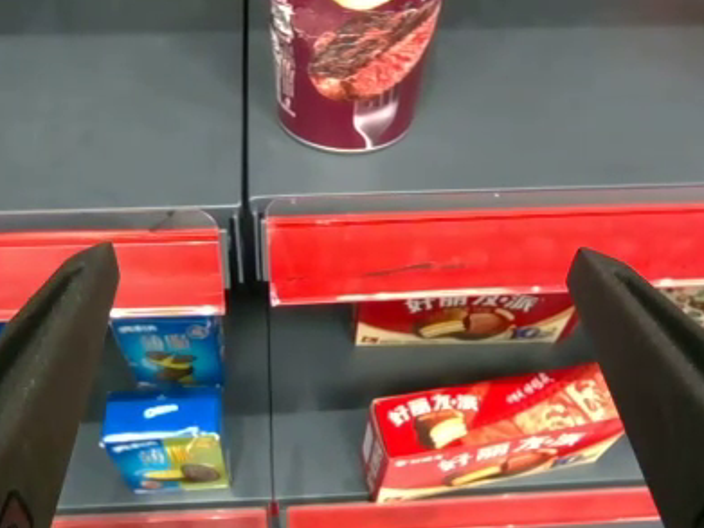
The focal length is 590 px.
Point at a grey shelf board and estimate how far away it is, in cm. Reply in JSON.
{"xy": [605, 85], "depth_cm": 29.3}
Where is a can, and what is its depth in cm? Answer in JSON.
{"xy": [353, 6], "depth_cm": 20.9}
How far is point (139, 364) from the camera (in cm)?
56.4
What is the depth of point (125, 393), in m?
0.49
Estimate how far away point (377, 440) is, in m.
0.50
